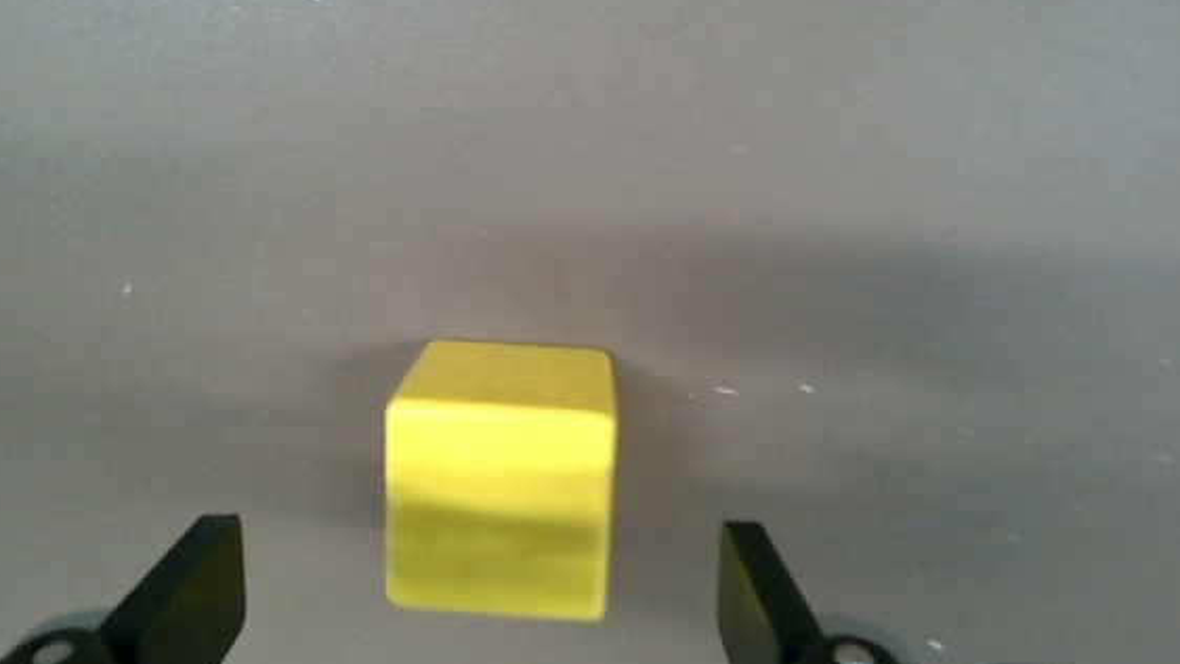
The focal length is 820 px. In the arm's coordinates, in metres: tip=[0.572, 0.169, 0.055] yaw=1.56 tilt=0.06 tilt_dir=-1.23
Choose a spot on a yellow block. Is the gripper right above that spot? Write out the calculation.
Yellow block: pixel (502, 429)
Spot straight below the gripper: (496, 510)
Offset right in the image ≈ 0.002 m
Offset up in the image ≈ 0.018 m
Image right, in the arm's axes = (cos(yaw), sin(yaw)) = (cos(1.56), sin(1.56)) = (0.011, 1.000)
Image up, in the arm's axes = (-sin(yaw), cos(yaw)) = (-1.000, 0.011)
Move = offset right × image right + offset up × image up = 0.002 × (0.011, 1.000) + 0.018 × (-1.000, 0.011) = (-0.018, 0.002) m
Goal = tip + move = (0.572, 0.169) + (-0.018, 0.002) = (0.554, 0.171) m
Length of the move = √((-0.018)² + 0.002²) = 0.018 m
Lined up (within 0.02 m)? 0.018 < 0.02, so yes
